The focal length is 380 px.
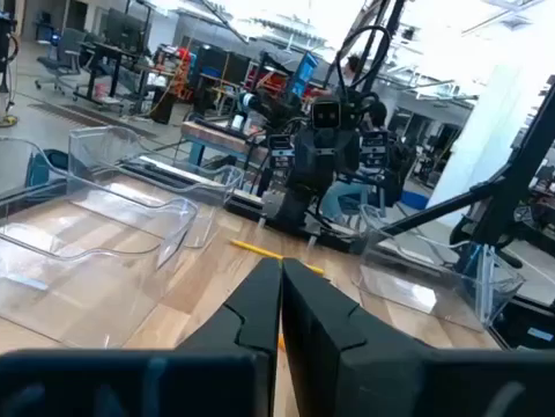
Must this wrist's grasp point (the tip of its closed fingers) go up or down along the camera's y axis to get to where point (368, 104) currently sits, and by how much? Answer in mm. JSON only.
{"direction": "up", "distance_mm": 195}

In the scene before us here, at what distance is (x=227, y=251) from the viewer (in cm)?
58.0

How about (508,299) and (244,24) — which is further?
(244,24)

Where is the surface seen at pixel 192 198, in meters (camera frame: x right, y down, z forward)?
(-0.172, -0.020, 0.745)

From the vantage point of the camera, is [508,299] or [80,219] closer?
[80,219]

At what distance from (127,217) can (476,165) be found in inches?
164.77

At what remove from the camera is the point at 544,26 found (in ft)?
13.080

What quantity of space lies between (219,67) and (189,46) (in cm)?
49.3

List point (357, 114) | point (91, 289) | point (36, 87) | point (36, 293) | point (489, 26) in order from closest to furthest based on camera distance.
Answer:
point (36, 293), point (91, 289), point (357, 114), point (489, 26), point (36, 87)

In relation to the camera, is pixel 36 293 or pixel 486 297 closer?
pixel 36 293

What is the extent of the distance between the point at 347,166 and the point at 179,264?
1.039 feet

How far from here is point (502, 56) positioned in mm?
4121

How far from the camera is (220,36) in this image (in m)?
4.443

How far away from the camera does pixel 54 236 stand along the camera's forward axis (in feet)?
1.474

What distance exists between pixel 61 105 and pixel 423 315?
488.7 centimetres

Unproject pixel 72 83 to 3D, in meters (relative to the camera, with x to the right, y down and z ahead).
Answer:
(-2.560, -1.552, 4.486)

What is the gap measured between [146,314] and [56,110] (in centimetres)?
464.6

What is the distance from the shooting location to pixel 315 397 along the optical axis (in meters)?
0.075

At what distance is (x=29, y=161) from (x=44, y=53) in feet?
16.440

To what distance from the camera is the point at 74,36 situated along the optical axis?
14.086 ft

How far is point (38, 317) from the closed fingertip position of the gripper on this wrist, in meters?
0.312

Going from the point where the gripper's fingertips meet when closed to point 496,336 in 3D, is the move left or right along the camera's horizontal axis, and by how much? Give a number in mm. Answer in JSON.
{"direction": "right", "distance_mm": 351}

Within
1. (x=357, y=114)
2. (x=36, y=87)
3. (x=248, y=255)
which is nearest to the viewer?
(x=248, y=255)

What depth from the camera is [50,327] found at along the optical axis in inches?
12.39

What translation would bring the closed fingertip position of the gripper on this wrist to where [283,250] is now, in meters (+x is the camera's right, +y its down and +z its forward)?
(0.008, 0.054, 0.552)

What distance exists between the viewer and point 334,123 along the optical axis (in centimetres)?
65.0

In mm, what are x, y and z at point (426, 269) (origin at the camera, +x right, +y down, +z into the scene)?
(293, 120, 760)
